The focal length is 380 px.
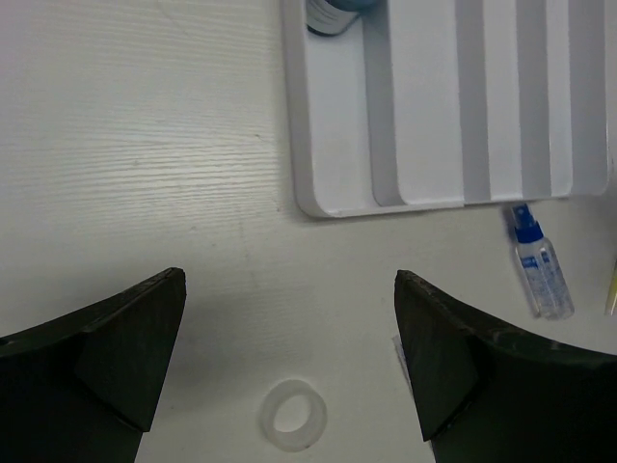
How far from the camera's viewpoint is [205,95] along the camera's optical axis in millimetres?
281

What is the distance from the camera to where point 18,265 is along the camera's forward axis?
9.59 inches

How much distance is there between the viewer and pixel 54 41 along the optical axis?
24.6 cm

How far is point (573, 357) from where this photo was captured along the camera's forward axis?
0.062 m

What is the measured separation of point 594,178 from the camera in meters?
0.399

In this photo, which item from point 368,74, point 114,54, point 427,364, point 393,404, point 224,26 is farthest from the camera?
point 393,404

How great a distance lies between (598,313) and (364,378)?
31.9 cm

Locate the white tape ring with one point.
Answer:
(293, 415)

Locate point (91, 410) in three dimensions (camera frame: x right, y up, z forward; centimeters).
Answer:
(-4.8, -4.0, 8.5)

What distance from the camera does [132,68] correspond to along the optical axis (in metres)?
0.263

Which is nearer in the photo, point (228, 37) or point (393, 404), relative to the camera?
point (228, 37)

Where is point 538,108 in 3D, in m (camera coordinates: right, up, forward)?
(0.237, 0.126, 0.374)

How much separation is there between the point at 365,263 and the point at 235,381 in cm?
14.5

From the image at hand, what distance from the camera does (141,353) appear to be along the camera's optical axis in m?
0.110

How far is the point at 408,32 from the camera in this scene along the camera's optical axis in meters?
0.336

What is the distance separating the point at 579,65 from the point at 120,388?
1.701 feet

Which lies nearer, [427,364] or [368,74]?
[427,364]

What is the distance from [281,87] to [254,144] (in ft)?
0.171
